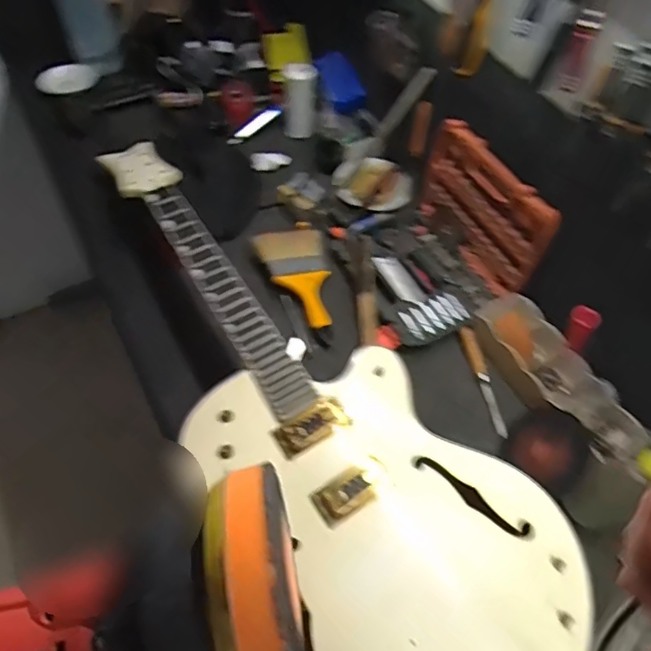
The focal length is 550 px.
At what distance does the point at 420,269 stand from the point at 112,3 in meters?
0.850

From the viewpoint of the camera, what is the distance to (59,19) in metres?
1.061

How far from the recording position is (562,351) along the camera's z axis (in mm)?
841

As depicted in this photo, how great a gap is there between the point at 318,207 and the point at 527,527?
646 mm

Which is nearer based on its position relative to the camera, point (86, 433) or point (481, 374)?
point (481, 374)

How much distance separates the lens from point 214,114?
1143 millimetres

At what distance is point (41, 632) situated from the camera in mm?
299

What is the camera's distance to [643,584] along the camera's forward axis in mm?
322

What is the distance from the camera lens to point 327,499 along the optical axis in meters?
0.632

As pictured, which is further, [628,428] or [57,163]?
[57,163]

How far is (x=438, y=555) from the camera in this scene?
60.8cm

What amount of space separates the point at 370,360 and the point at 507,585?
0.993ft

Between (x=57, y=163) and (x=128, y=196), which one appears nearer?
(x=128, y=196)

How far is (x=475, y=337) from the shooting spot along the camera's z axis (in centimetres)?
85.1

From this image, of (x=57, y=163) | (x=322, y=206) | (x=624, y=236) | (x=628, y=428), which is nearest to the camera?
(x=624, y=236)

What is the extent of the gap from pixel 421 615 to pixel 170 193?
70.5 centimetres

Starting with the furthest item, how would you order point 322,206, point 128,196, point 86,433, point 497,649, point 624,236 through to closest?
point 86,433
point 322,206
point 128,196
point 624,236
point 497,649

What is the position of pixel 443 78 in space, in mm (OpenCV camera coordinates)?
(184, -386, 862)

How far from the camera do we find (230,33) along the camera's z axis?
4.142ft

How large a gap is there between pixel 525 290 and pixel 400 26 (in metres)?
0.453

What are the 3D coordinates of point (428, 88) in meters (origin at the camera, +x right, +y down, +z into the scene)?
(0.166, -0.383, 0.889)

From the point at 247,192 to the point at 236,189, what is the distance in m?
0.021

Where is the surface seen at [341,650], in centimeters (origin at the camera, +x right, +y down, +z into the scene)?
(1.7, 33.2, 56.5)
